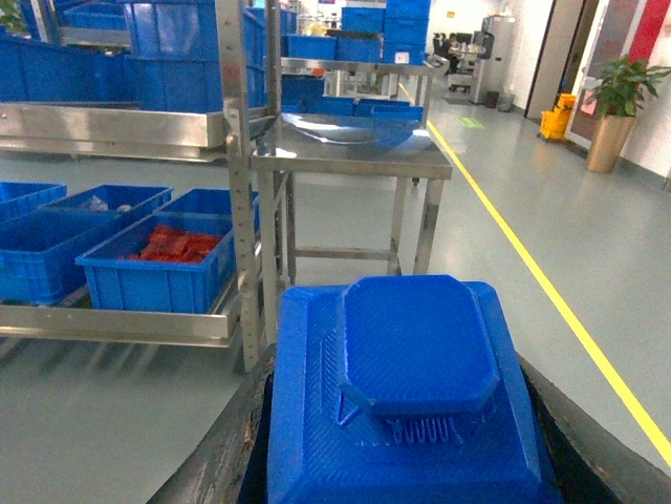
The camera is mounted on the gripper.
Prompt: in the picture how much farther away the spot at pixel column 134, row 253 is than the spot at pixel column 35, row 307
Report lengths in centimeters. A rough figure will do. Answer in JSON.
Response: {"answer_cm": 24}

Prompt: If I drew a straight line from the spot at pixel column 109, row 224 to the spot at pixel column 134, row 253, how long would it be, in centimeters? A rough figure will do. Answer in JSON.
Response: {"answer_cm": 16}

Prompt: Work out whether the spot at pixel column 296, row 405 or the spot at pixel column 420, row 156 is the more distant one. Answer in JSON.
Response: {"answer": "spot at pixel column 420, row 156"}

Prompt: Estimate the distance between the camera and the spot at pixel column 109, row 224. Report lengths in centimeters. A rough figure will do. Answer in JSON.
Response: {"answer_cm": 145}

Prompt: does the spot at pixel column 526, row 433 sit further than 9.2 cm away from the lens
Answer in JSON.
Response: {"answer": false}

Prompt: The spot at pixel column 196, row 118 is how far from the camera, in centimeters? A rough figure will do. Answer in JSON.
Response: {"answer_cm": 91}

